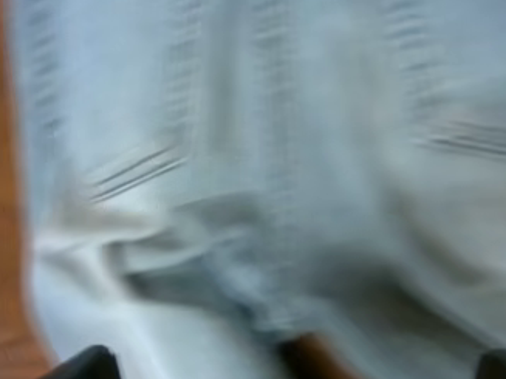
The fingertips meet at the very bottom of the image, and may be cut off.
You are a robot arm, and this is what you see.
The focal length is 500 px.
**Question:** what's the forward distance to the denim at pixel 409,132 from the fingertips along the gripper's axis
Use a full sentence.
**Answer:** Ignoring sideways offset, the denim at pixel 409,132 is ahead of the fingertips along the approach axis by 15.6 cm.

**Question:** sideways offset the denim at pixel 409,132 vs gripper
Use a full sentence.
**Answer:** The left/right gap between the gripper fingers and the denim at pixel 409,132 measures 5.3 cm right.

